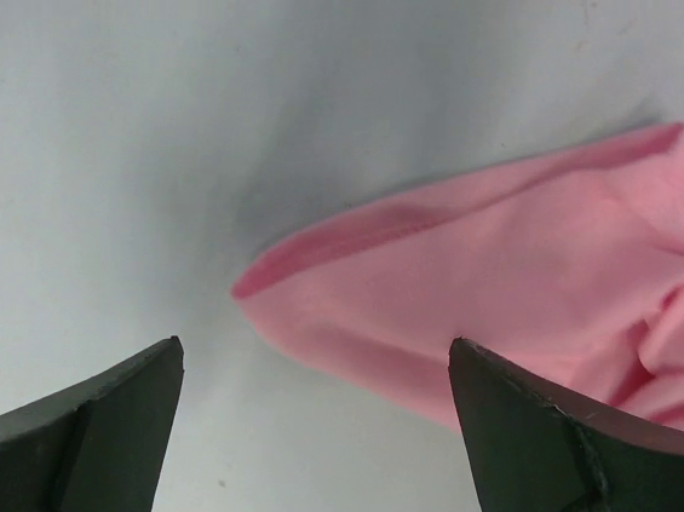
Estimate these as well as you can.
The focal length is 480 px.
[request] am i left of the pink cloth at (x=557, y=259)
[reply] Yes.
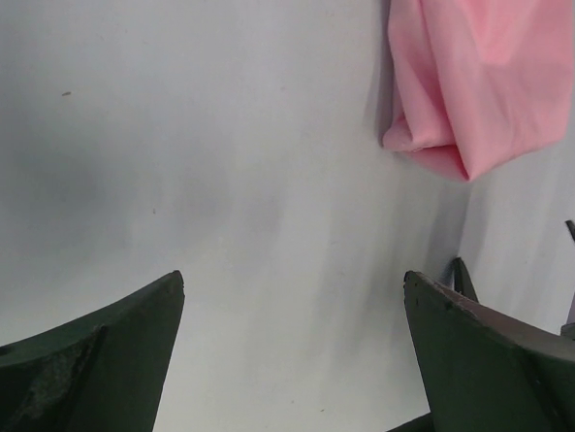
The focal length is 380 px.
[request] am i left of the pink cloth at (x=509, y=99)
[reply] Yes.
